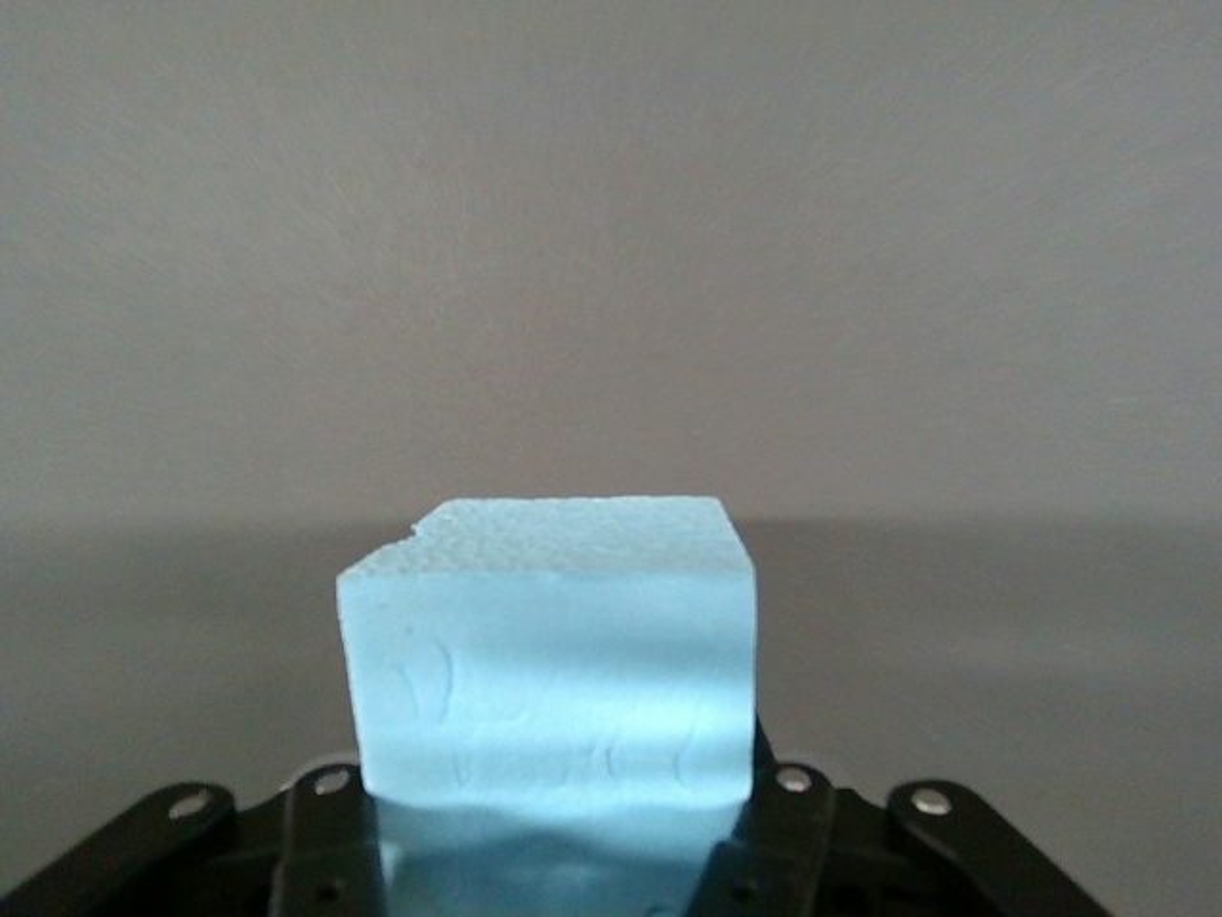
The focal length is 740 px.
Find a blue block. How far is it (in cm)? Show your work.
Location: (548, 654)
Opposite edges: (349, 663), (754, 657)
Size in the image = sqrt((754 - 349)^2 + (663 - 657)^2) = 405 px
Actual size: about 5.7 cm
Depth = focal length * actual size / size in the image = 740 * 5.7 / 405 = 10.4 cm
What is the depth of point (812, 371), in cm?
23.2
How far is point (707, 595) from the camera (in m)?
0.10
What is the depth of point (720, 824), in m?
0.11
